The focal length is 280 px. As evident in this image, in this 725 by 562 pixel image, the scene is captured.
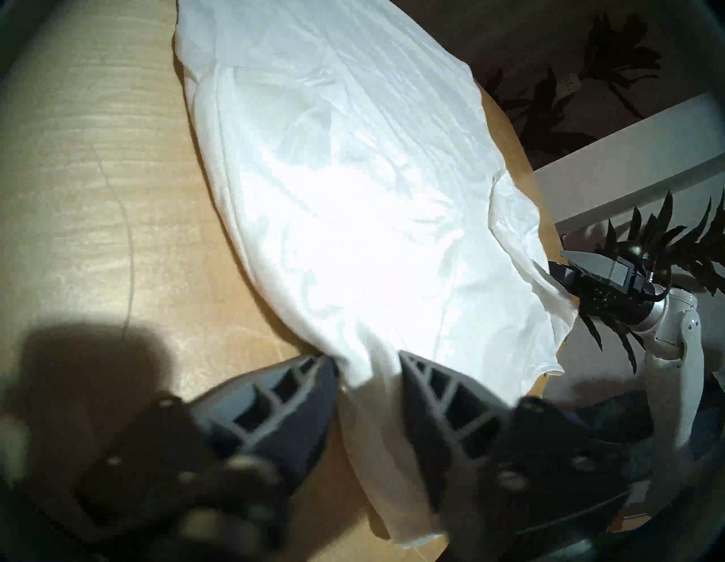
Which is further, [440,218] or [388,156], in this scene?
[440,218]

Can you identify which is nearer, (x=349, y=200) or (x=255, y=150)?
(x=255, y=150)

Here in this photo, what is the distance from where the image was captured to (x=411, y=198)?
19.1 centimetres

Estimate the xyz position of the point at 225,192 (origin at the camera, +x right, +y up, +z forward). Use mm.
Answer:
(-48, 32, 97)

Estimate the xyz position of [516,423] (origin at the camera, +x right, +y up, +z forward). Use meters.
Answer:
(0.041, -0.037, 0.065)

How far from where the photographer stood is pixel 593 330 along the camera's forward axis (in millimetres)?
984

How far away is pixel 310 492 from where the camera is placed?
0.308 feet

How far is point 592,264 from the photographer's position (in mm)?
333

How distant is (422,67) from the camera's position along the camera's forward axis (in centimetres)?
31.8

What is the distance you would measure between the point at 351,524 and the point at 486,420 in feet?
0.260

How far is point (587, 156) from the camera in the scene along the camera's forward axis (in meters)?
0.804

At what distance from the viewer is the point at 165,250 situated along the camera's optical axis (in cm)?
8.2

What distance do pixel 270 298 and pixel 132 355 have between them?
4.7 centimetres

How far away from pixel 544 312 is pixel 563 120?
127.1cm

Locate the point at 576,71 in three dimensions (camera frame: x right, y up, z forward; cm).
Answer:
(95.3, 90.9, 93.2)

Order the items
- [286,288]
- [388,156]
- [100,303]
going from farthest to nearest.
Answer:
[388,156] → [286,288] → [100,303]

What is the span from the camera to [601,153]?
76.9 cm

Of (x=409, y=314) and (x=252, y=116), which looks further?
(x=409, y=314)

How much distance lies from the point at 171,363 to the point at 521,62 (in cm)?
160.2

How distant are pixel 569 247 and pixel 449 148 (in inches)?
54.64

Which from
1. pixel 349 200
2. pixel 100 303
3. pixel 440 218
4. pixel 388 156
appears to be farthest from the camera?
pixel 440 218

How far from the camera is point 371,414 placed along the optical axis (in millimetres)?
107

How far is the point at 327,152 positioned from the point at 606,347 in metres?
1.523
